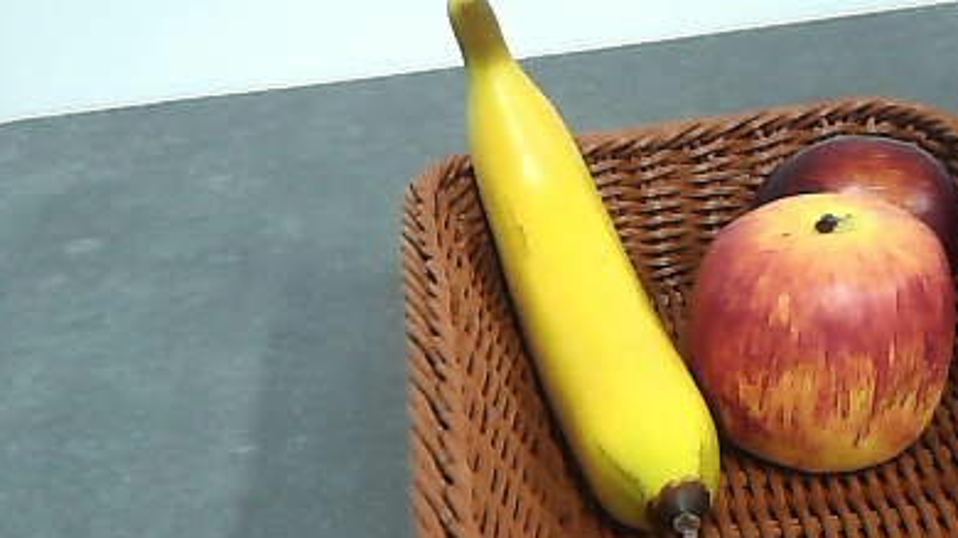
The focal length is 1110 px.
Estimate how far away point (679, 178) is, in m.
0.40
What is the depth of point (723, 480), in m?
0.31
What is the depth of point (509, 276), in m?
0.35
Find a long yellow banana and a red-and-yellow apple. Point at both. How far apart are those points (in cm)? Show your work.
Long yellow banana: at (632, 413), depth ≈ 27.5 cm
Red-and-yellow apple: at (824, 318), depth ≈ 27.9 cm
Gap in the image plane ≈ 5.4 cm
Depth gap = 27.9 - 27.5 = 0.4 cm
Straight-line distance = √(gap in the image plane² + depth gap²) = √(5.4² + 0.4²) = 5.4 cm
